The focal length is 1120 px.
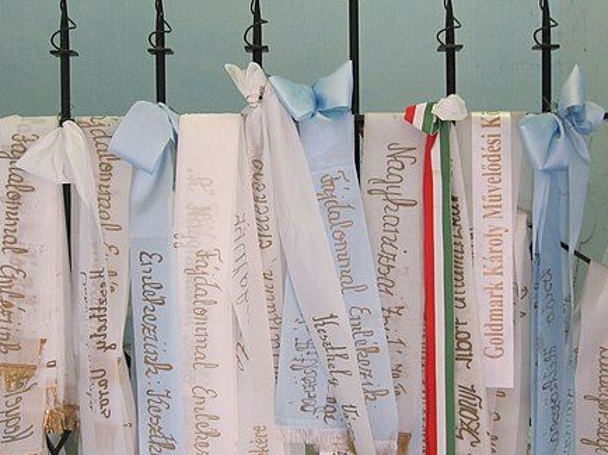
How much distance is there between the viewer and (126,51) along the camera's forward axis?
3.73 metres

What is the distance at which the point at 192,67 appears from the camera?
148 inches

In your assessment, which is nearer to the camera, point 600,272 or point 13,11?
point 600,272

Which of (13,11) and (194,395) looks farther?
(13,11)

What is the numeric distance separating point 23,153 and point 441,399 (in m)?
0.98

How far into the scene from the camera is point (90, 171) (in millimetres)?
2262

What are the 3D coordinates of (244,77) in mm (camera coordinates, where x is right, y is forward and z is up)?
(-119, 2242, 300)

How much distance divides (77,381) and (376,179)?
74cm

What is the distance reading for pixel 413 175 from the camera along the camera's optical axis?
7.41ft

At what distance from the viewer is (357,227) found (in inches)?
87.9

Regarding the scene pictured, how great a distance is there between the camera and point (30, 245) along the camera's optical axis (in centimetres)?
228

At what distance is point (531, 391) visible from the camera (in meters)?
2.34

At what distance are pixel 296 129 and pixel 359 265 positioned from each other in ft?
0.99

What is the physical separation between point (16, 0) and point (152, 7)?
44 cm

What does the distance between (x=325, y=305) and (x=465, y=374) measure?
0.32 meters

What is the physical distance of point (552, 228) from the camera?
90.3 inches

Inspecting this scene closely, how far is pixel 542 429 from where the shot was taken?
7.61 ft

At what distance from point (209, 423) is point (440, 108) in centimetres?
78

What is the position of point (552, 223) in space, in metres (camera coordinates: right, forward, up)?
(0.51, 2.29, 0.01)

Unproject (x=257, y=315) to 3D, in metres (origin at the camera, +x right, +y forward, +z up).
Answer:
(-0.10, 2.28, -0.18)

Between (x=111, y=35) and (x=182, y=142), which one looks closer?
(x=182, y=142)
